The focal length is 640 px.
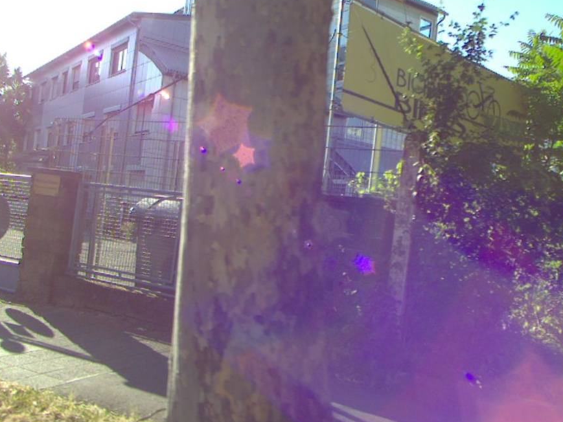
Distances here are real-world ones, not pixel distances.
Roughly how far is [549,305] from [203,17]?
269 inches

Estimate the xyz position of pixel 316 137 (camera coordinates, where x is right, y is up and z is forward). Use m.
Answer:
(0.13, 0.27, 2.47)

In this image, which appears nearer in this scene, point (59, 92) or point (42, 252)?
point (42, 252)

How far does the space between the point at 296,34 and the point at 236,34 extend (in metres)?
0.22

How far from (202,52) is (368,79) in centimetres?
430

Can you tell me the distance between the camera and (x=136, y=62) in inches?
1244

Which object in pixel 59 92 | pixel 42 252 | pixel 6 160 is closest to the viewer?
pixel 42 252

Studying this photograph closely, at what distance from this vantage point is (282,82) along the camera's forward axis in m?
2.37

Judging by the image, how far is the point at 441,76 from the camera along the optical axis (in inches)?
218

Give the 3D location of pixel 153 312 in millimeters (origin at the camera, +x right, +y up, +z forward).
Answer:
(-1375, -1044, 6798)

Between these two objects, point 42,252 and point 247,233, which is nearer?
point 247,233

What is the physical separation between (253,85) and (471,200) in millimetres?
3245

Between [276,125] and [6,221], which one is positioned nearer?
[276,125]

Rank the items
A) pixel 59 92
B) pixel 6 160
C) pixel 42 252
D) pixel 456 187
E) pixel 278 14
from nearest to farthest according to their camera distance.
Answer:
1. pixel 278 14
2. pixel 456 187
3. pixel 42 252
4. pixel 59 92
5. pixel 6 160

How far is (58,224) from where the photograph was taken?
7639 mm

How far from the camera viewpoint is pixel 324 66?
8.20 ft

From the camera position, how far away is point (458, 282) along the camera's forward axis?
5.33 m

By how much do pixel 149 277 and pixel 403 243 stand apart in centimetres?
304

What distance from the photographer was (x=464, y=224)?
17.4ft

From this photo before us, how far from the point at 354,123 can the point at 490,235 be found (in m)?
1.55

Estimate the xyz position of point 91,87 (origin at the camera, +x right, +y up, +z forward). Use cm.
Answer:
(-1120, 700, 3758)

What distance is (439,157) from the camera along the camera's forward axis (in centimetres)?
520

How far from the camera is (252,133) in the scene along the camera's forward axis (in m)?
2.39
